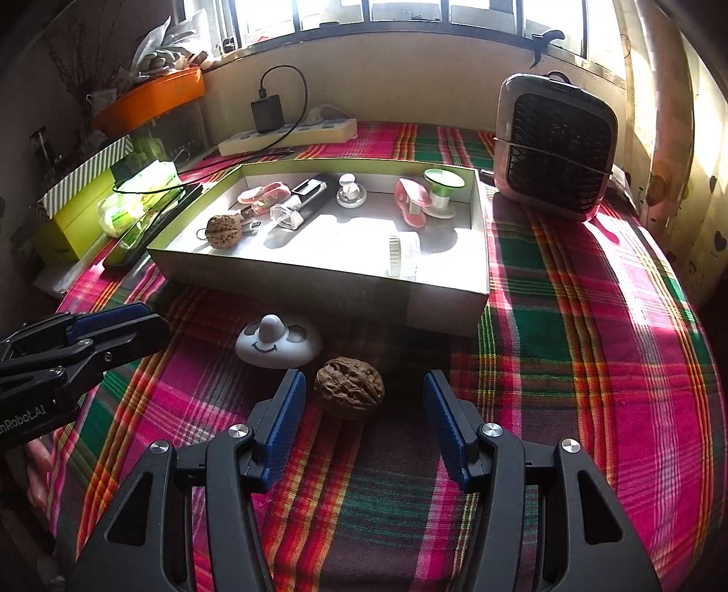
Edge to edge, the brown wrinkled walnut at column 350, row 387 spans 29 millimetres.
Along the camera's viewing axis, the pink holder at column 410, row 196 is 197 millimetres out.
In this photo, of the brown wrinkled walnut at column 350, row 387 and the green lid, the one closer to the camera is the brown wrinkled walnut.
